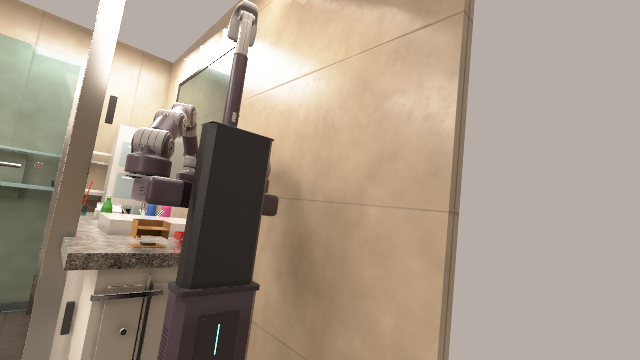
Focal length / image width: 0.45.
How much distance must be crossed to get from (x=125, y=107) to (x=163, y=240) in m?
2.264

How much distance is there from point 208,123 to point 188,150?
0.618 meters

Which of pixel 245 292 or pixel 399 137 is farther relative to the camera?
pixel 399 137

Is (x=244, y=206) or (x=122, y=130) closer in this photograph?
(x=244, y=206)

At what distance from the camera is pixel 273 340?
1274mm

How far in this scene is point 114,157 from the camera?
2.661m

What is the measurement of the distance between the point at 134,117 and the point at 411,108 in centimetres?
319.8

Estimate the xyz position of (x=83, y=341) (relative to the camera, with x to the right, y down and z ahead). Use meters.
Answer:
(-0.859, 0.587, 1.074)

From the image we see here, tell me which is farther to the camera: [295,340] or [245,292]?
[295,340]

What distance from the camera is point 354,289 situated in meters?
1.005

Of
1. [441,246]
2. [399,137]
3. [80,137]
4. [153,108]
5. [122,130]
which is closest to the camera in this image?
[441,246]

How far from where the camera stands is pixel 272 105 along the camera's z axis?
1608 millimetres

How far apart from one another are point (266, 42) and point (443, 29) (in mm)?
1172

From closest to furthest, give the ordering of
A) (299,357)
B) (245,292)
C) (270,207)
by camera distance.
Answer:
1. (245,292)
2. (270,207)
3. (299,357)

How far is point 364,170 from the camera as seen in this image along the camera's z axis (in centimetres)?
105.9

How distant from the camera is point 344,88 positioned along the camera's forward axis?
120.8cm

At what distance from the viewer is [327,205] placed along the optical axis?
3.833ft

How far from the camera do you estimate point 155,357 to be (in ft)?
3.986

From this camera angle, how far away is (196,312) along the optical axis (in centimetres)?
79.6

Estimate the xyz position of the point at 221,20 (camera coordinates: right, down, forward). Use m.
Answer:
(-0.813, -1.316, 2.439)

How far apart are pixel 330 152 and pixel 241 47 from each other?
1.647 feet

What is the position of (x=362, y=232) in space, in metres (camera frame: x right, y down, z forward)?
(0.147, 0.181, 1.020)

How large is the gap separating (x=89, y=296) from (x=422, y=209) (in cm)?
127.5
